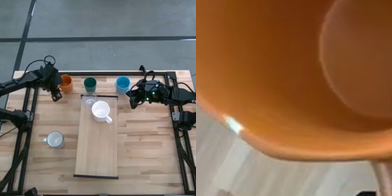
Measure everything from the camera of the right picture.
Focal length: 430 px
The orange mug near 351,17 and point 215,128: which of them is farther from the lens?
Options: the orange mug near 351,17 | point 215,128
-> point 215,128
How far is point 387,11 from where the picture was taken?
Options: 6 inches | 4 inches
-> 6 inches
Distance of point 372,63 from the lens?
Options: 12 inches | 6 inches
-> 6 inches
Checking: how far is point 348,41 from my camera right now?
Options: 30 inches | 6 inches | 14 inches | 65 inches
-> 6 inches
